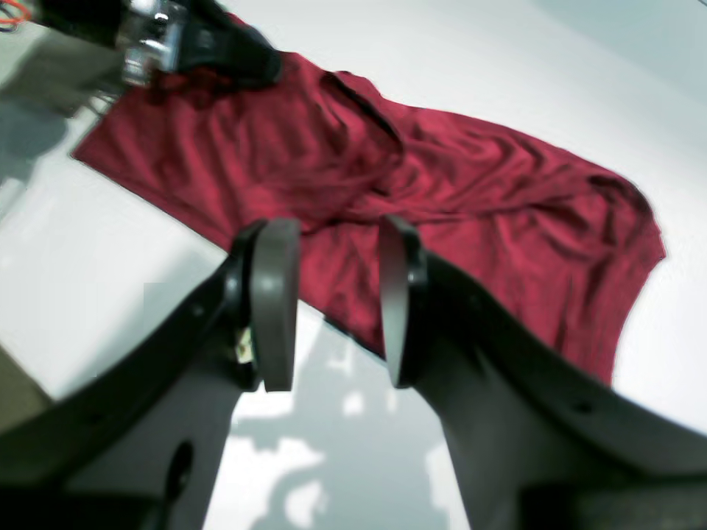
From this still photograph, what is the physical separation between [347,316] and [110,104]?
26.9cm

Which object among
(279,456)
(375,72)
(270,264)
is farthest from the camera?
(375,72)

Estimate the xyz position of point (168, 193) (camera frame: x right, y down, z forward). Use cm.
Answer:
(-14.7, -5.7, 31.3)

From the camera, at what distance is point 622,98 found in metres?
0.410

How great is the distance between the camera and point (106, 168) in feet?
1.026

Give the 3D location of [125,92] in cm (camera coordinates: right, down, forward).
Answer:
(-19.7, -14.9, 33.8)

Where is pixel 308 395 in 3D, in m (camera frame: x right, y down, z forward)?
(-0.032, 0.090, 0.276)

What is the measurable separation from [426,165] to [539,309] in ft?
0.479

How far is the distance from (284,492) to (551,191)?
313mm

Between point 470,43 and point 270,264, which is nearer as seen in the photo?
point 270,264

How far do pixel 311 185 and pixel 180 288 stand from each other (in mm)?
128

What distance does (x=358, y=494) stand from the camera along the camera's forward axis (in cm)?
26.2

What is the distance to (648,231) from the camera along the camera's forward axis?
1.159ft

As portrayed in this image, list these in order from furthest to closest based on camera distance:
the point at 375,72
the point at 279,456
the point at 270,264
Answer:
the point at 375,72 > the point at 279,456 > the point at 270,264

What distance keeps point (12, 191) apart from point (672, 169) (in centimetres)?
56.7

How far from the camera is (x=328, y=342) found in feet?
0.950

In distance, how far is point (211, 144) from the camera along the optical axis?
1.076 ft

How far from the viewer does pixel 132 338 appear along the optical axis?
276mm

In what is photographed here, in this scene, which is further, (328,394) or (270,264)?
(328,394)

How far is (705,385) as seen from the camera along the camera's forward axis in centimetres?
31.7

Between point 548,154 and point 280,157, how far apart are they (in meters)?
0.238

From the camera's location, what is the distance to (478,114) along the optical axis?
1.251ft
